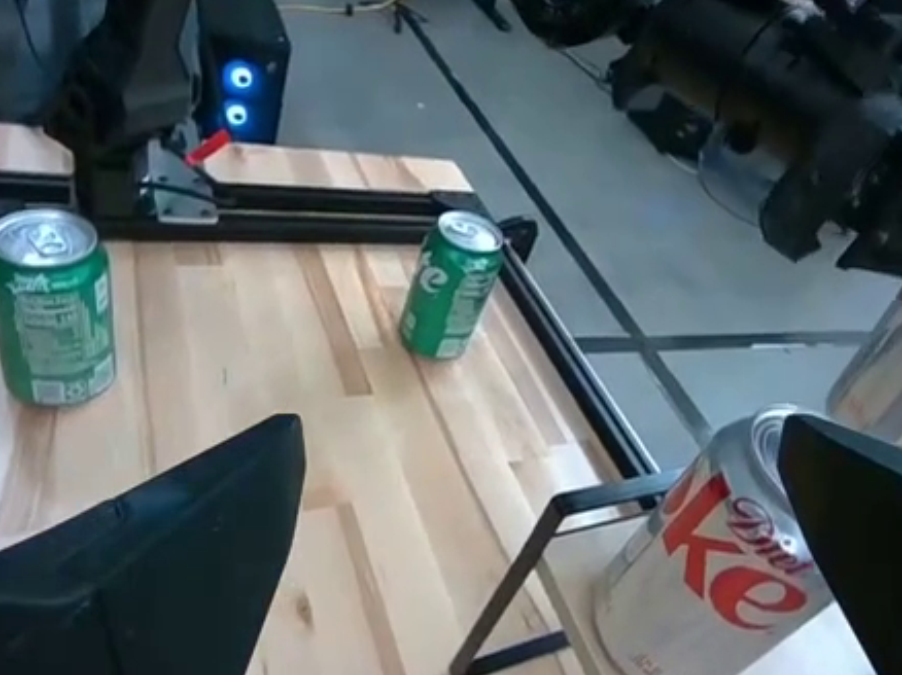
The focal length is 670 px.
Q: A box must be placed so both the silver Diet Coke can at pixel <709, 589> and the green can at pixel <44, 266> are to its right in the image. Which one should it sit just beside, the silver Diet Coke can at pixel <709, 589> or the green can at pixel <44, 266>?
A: The green can.
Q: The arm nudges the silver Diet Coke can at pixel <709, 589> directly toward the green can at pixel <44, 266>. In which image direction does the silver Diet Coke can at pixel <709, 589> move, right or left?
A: Left.
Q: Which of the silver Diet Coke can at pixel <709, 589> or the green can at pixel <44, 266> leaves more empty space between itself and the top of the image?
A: The silver Diet Coke can.
